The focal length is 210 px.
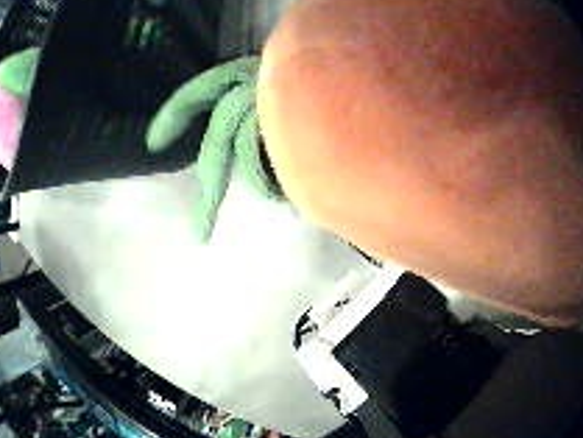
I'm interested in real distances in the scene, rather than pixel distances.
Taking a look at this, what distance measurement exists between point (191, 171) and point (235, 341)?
17.0 centimetres

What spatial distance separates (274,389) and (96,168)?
10.06 inches

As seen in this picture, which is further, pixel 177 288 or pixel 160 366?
pixel 160 366

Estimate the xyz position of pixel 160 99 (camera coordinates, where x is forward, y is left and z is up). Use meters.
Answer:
(0.081, 0.062, 0.061)

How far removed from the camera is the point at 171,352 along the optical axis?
20.2 centimetres

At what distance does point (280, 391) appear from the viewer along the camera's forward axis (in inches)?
7.53

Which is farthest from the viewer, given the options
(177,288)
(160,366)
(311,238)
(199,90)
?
(160,366)

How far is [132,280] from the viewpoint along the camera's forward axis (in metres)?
0.190

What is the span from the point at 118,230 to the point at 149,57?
0.639ft

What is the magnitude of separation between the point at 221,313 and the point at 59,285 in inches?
14.00

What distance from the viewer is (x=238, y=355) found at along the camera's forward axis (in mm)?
188

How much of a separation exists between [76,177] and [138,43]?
64mm

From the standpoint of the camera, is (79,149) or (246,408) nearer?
(79,149)

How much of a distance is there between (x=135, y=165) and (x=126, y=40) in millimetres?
61

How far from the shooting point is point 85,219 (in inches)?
7.29

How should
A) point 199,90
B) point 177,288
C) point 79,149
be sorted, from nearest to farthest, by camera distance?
point 79,149, point 199,90, point 177,288

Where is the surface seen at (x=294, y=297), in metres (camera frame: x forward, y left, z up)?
(0.170, -0.004, -0.065)

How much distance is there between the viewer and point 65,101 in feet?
0.107

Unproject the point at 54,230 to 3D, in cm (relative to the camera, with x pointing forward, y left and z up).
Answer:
(20.0, 37.9, -2.0)

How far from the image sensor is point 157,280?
184mm

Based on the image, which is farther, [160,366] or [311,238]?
[160,366]

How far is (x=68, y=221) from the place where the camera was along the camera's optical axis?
191mm

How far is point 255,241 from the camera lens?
0.165m
